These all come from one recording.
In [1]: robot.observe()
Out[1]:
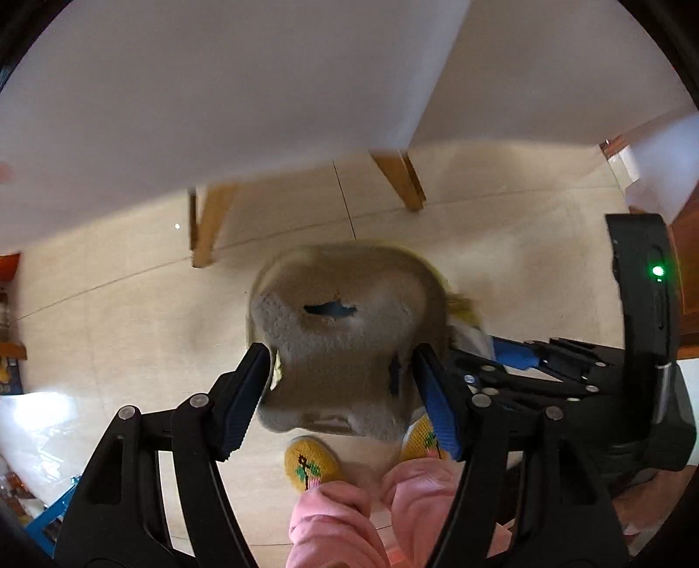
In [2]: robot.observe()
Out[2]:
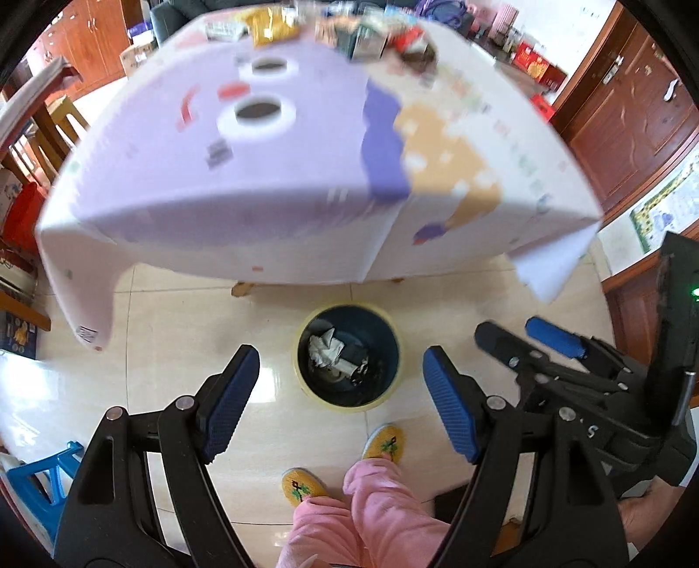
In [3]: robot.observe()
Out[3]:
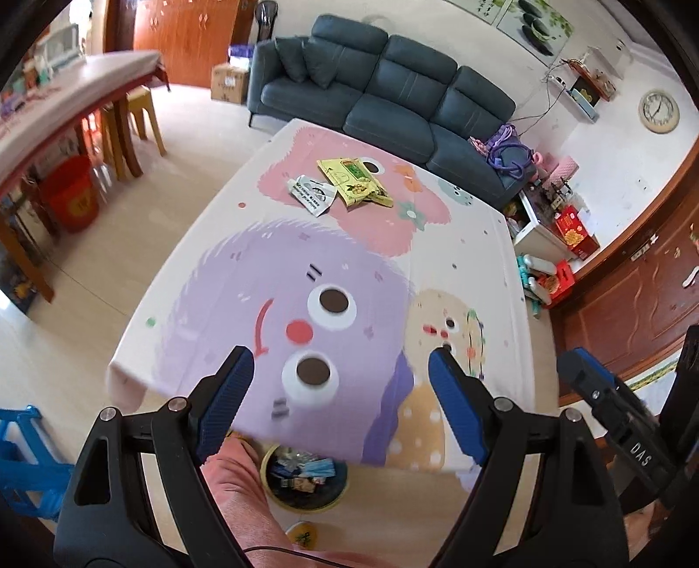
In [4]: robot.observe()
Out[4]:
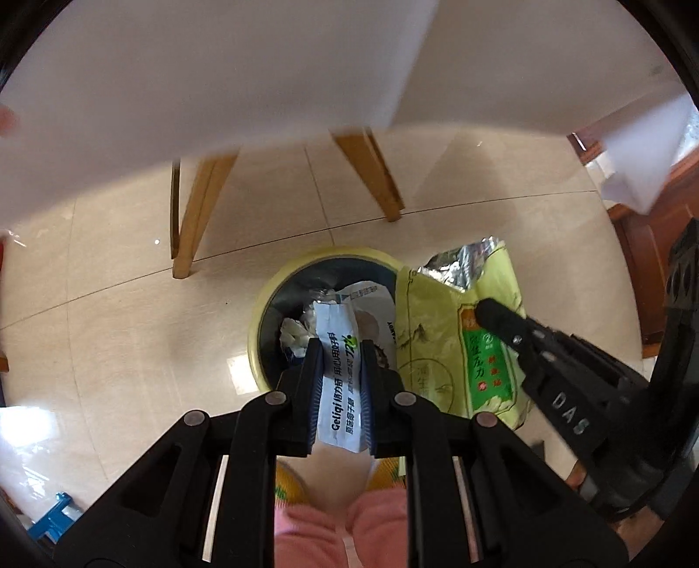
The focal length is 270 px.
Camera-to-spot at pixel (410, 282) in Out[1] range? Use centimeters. Around 10.4 cm
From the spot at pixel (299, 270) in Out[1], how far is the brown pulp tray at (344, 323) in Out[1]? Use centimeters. Around 2.8 cm
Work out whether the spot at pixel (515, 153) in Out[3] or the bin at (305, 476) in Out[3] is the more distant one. The spot at pixel (515, 153) in Out[3]
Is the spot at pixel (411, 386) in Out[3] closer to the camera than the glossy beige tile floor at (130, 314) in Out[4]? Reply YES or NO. YES
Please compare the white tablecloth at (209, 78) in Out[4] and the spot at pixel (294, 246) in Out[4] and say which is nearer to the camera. The white tablecloth at (209, 78) in Out[4]
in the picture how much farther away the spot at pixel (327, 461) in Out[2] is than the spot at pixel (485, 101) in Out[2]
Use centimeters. Around 38.0 cm
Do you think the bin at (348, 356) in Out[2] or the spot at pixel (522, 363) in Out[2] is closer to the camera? The spot at pixel (522, 363) in Out[2]
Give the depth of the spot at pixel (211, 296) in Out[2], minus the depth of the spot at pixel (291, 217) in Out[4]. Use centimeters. 14.5 cm
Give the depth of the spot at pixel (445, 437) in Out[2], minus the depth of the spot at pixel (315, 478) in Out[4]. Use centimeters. 23.5 cm
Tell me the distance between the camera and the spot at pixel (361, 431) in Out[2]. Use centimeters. Around 69.2 cm
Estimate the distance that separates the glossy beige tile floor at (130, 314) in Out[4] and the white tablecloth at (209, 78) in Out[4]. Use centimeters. Around 67.5 cm
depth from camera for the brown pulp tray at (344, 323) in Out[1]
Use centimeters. Around 10.2 cm
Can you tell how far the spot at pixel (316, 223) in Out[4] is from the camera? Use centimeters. Around 63.0 cm
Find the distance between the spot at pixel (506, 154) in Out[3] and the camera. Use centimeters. Around 162.3 cm
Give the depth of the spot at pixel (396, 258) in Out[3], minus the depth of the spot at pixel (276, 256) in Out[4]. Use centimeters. -14.3 cm
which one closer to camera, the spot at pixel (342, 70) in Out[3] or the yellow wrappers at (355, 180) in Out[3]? The yellow wrappers at (355, 180) in Out[3]
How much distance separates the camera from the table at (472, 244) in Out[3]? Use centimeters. Around 55.6 cm
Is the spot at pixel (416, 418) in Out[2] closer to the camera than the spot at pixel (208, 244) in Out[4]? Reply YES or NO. NO
